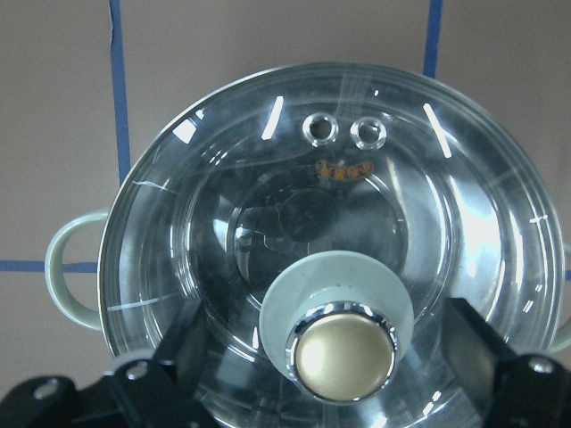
Prompt: Where along the depth axis is the point at (283, 72), counting from the camera? Round it.
Response: 19 cm

Prompt: The point at (64, 55) vs the beige knob, which is nearer the lens?
Response: the beige knob

Prompt: Need depth of the point at (188, 344) from the camera. Round it.
Response: 13 cm

